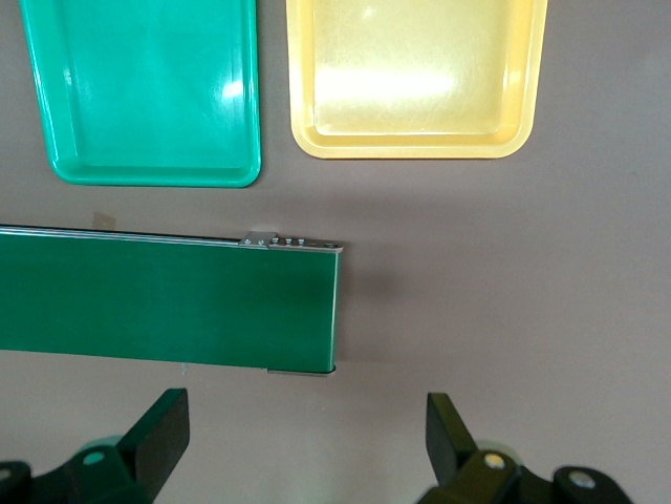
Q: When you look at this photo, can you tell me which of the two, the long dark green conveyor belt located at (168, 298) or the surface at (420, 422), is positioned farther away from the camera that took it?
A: the surface at (420, 422)
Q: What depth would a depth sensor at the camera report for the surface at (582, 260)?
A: 50.6 cm
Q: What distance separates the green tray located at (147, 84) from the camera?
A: 46.9 cm
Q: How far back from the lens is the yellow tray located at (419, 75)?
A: 45.3 cm
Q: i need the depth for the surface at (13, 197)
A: 51.6 cm
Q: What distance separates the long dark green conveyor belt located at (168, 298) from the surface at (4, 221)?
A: 26.4 cm
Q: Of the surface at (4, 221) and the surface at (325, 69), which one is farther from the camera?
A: the surface at (4, 221)
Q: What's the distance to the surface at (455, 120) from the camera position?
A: 46.5 cm
